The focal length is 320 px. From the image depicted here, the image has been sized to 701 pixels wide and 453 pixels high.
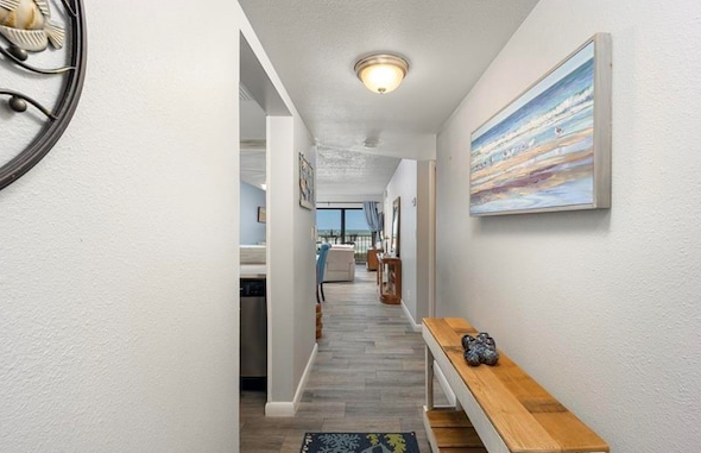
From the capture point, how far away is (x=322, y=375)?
291cm

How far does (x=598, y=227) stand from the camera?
0.91m

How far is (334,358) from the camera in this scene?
328 centimetres

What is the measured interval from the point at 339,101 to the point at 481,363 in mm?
1815

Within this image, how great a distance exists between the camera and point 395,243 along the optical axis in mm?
6253

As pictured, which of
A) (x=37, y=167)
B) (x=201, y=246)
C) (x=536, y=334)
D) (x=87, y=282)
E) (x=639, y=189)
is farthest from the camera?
(x=536, y=334)

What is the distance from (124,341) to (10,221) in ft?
1.08

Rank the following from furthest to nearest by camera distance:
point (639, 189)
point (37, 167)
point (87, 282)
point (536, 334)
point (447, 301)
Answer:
point (447, 301) → point (536, 334) → point (639, 189) → point (87, 282) → point (37, 167)

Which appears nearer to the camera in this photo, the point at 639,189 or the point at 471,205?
the point at 639,189

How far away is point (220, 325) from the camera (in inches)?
45.6

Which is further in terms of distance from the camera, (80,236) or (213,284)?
(213,284)

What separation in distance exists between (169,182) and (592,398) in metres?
1.32

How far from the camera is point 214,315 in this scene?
43.6 inches

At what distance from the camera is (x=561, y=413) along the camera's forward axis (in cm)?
102

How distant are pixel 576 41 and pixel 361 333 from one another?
3633 mm

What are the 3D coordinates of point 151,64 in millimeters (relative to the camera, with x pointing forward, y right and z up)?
(734, -449, 366)

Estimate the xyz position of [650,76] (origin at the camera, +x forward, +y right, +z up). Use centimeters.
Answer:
(74, 71, 35)

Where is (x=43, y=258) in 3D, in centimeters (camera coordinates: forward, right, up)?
(50, -46, -5)

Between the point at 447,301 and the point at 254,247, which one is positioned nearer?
the point at 447,301

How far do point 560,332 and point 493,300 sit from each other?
0.55m

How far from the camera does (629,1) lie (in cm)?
80

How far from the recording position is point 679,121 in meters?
0.67

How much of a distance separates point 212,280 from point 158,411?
1.29 feet
